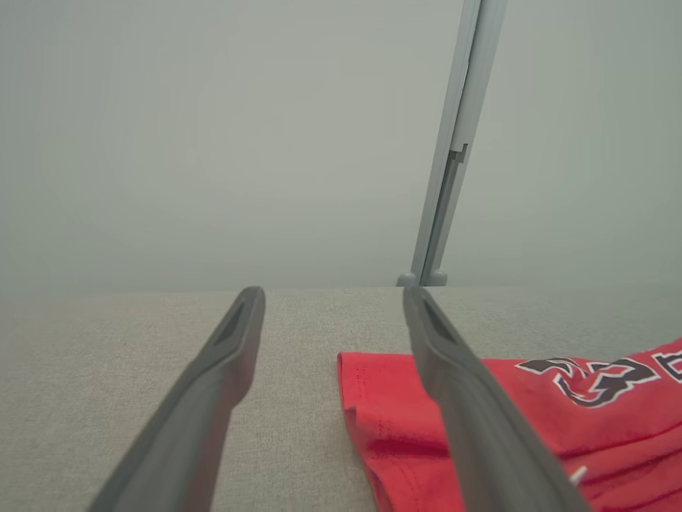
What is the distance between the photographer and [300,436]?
0.702ft

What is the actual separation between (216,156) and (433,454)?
537 mm

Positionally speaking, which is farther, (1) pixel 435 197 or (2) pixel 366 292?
(1) pixel 435 197

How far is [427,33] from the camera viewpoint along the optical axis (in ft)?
1.838

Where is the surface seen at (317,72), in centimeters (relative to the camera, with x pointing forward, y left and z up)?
(55.4, 3.7, 28.6)

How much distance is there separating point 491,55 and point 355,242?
39.8 centimetres

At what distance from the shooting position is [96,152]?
533 mm

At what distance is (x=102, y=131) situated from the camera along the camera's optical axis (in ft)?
1.714

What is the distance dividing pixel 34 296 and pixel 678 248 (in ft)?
4.694

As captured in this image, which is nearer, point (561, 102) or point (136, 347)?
point (136, 347)

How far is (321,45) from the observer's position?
1.769 feet

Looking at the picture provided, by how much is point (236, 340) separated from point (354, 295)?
325 millimetres

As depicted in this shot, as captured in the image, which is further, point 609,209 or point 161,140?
point 609,209

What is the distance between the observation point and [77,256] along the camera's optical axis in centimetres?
59.0

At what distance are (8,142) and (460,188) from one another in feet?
2.475

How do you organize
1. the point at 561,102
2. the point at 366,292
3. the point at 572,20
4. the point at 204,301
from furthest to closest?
the point at 561,102 > the point at 572,20 > the point at 366,292 > the point at 204,301

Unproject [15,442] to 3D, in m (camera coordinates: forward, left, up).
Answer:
(0.194, 0.195, -0.112)

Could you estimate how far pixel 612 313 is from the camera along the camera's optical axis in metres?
0.402

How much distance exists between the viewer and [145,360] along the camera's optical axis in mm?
268

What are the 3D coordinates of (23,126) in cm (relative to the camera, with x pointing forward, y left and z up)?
(49.4, 46.2, 19.0)

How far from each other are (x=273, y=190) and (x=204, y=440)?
0.580 metres

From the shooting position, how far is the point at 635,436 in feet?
0.593

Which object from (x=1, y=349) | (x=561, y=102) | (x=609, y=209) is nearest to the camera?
(x=1, y=349)
